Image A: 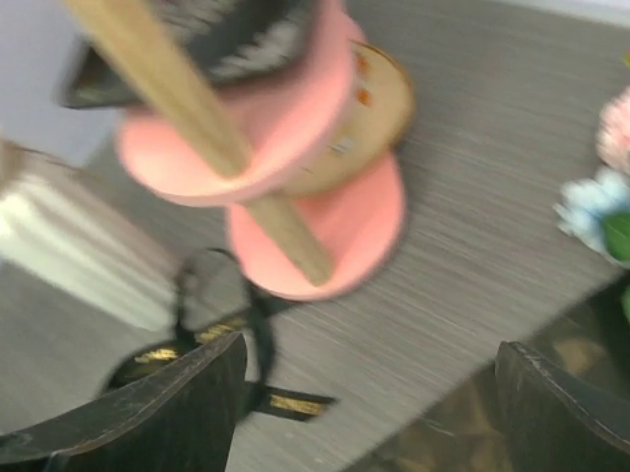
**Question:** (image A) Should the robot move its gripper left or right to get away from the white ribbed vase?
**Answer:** right

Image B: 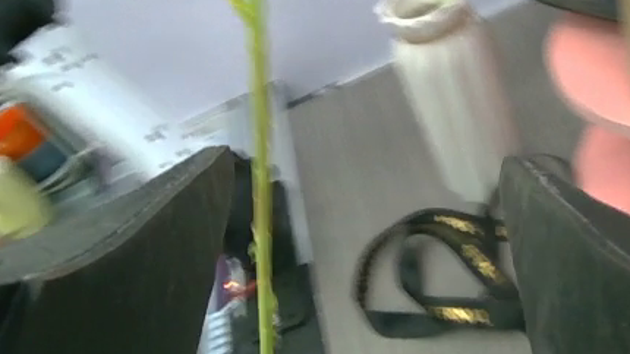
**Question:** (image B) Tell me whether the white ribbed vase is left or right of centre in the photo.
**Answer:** right

